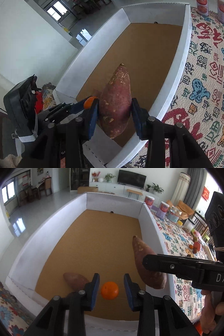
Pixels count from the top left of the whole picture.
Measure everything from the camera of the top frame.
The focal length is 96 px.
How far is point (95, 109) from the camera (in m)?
0.098
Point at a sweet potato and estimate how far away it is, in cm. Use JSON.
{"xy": [116, 103], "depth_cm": 10.3}
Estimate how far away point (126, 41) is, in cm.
36.4
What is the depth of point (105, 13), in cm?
258.1
